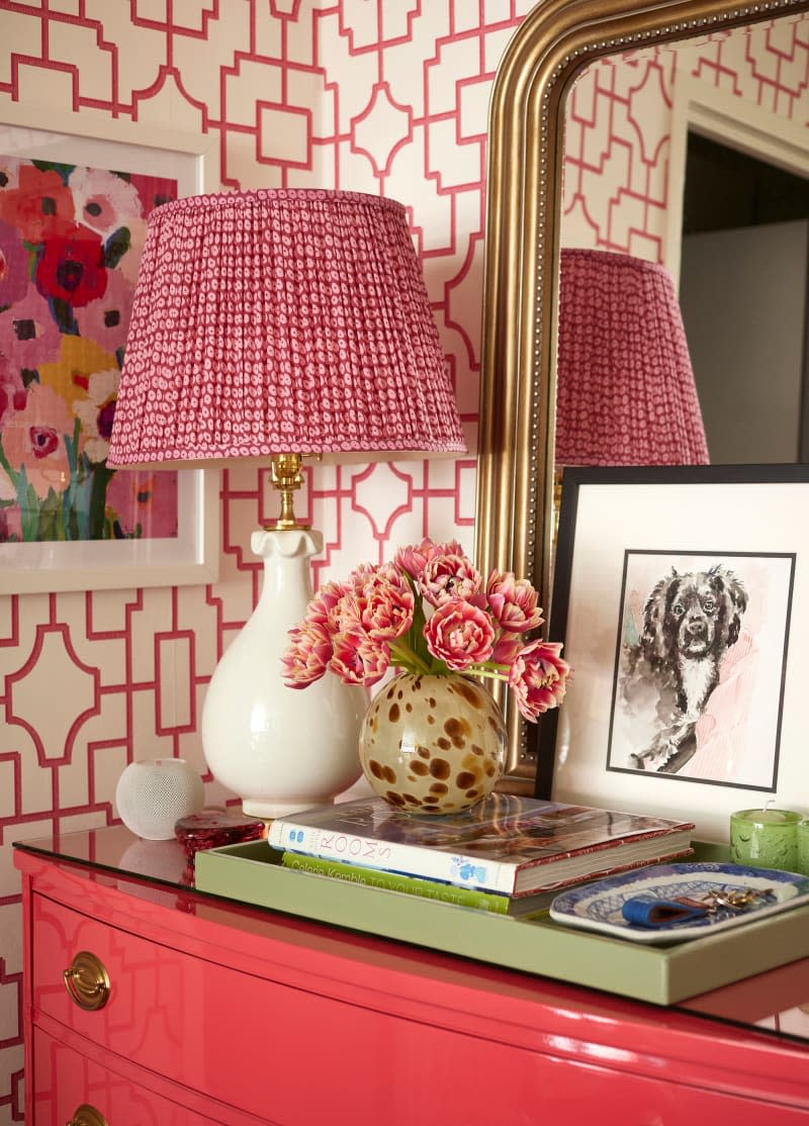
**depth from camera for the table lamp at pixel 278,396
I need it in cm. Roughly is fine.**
212 centimeters

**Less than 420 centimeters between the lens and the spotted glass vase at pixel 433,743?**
yes

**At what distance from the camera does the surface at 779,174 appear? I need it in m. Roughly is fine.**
2.14 meters

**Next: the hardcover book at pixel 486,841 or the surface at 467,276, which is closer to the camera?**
the hardcover book at pixel 486,841

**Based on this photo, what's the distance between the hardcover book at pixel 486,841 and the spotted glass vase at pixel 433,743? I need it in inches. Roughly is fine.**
5 inches

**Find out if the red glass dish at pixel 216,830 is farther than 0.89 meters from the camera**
yes

